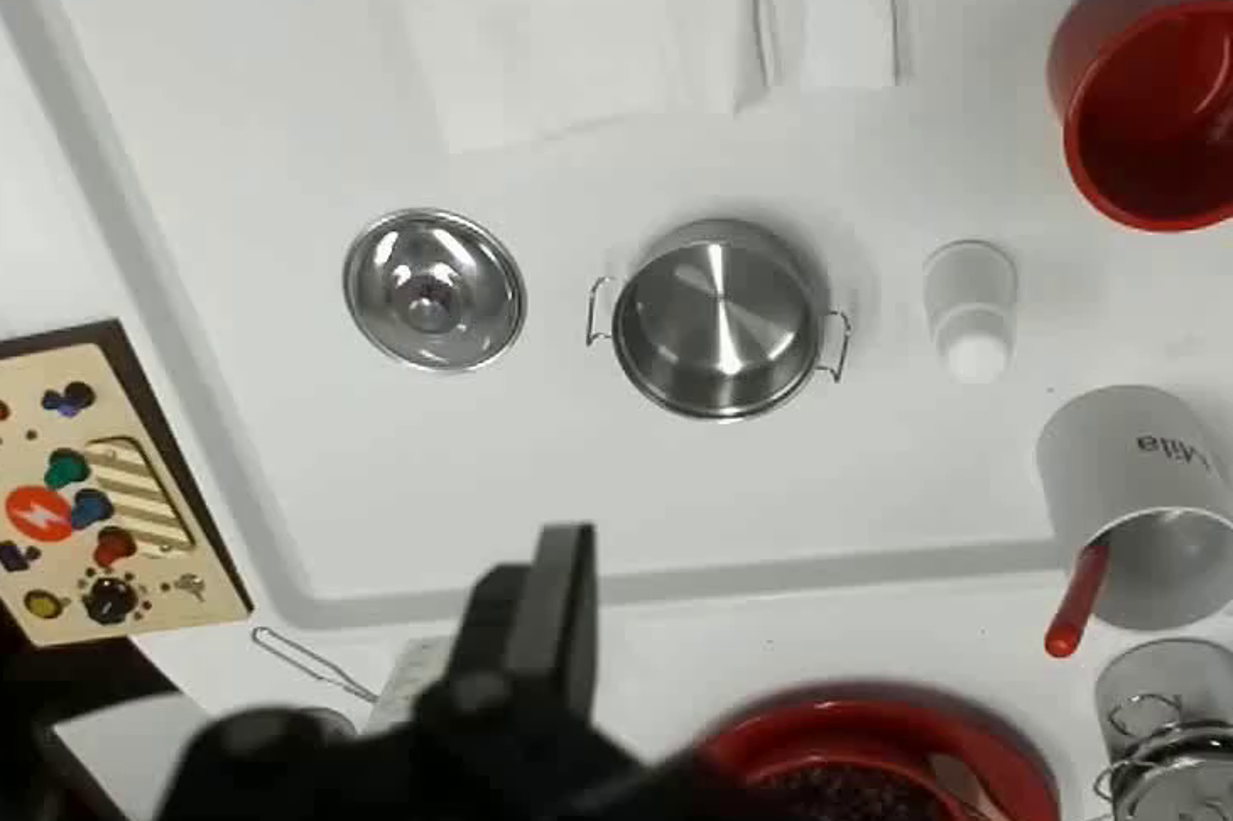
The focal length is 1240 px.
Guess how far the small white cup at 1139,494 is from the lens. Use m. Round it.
Somewhere near 0.56 m.
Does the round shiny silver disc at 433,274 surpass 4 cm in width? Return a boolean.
true
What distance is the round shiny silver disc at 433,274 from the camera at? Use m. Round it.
I'd estimate 0.62 m.
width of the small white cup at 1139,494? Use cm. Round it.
Something like 8 cm.
